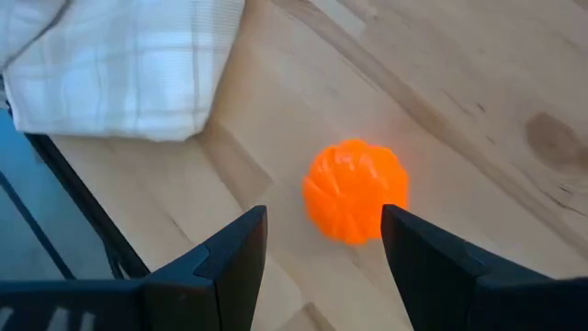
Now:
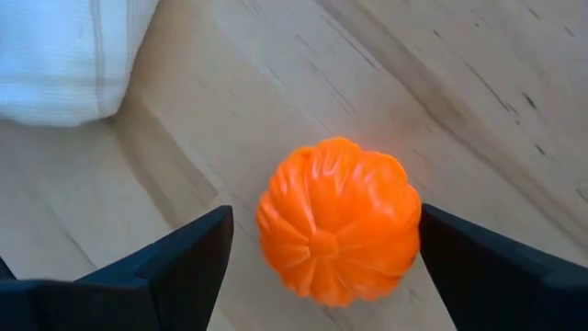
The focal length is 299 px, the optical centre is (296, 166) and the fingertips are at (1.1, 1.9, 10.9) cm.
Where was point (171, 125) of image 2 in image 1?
[239, 136]
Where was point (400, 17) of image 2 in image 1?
[391, 56]
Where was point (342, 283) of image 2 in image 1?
[358, 228]
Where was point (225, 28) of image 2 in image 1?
[274, 70]
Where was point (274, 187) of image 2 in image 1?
[313, 171]
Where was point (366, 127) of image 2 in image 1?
[371, 130]
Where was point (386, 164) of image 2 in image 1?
[383, 153]
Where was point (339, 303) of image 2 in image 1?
[356, 241]
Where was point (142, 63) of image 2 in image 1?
[219, 96]
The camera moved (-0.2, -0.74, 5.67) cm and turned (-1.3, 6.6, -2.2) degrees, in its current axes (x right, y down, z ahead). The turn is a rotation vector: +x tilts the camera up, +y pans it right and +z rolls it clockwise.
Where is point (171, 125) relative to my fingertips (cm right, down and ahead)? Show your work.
Same point in image 1: (239, 136)
Lens distortion: small
With the camera's turn undone = (239, 136) rotated by (1.3, -6.6, 2.2) degrees = (204, 125)
Shift in x = 204 - 171 = 33 px
Pixels from centre = 204 - 296 = -92 px
Depth = (focal length * move right - pixels from centre * move ahead) / shift = (299 * (-0.2) - (-92) * 5.67) / 33 = (-59.8 - (-521.64)) / 33 = 461.84 / 33 = 14.0 cm
Right of the camera = (x - centre x) * depth / focal length = (171 - 296) * 14.0 / 299 = -5.9 cm
Down from the camera = (y - centre y) * depth / focal length = (125 - 166) * 14.0 / 299 = -1.9 cm
From the fingertips = (right, down, depth) - fingertips = (-5.9, -1.9, 14.0) - (1.1, 1.9, 10.9) = (-7.0, -3.8, 3.1) cm
Between the fingers? no
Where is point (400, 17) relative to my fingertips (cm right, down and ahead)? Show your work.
Same point in image 1: (391, 56)
Lens distortion: small
With the camera's turn undone = (391, 56) rotated by (1.3, -6.6, 2.2) degrees = (359, 55)
Shift in x = 359 - 400 = -41 px
Pixels from centre = 359 - 296 = 63 px
Depth = (focal length * move right - pixels from centre * move ahead) / shift = (299 * (-0.2) - 63 * 5.67) / (-41) = (-59.8 - 357.21) / (-41) = -417.01 / (-41) = 10.2 cm
Right of the camera = (x - centre x) * depth / focal length = (400 - 296) * 10.2 / 299 = 3.5 cm
Down from the camera = (y - centre y) * depth / focal length = (17 - 166) * 10.2 / 299 = -5.1 cm
From the fingertips = (right, down, depth) - fingertips = (3.5, -5.1, 10.2) - (1.1, 1.9, 10.9) = (2.4, -7.0, -0.7) cm
Between the fingers? no
